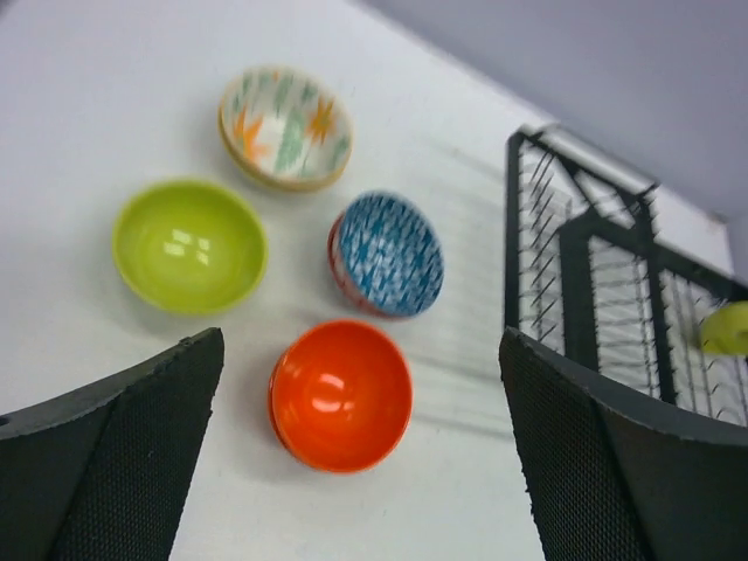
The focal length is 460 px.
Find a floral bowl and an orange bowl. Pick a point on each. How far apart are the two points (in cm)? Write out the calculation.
Floral bowl: pixel (286, 130), depth ≈ 45.5 cm
Orange bowl: pixel (340, 396), depth ≈ 38.1 cm
Gap across the image ≈ 25.5 cm
Depth gap = 45.5 − 38.1 = 7.4 cm
Distance = √(gap across the image² + depth gap²) = √(25.5² + 7.4²) = 26.6 cm
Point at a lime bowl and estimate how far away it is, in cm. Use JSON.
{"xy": [189, 246], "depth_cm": 37.4}
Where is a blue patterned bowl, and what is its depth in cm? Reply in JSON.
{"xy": [388, 253], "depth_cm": 46.2}
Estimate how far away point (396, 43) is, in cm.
60.8
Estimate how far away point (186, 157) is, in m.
0.420
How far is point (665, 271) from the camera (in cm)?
68.9
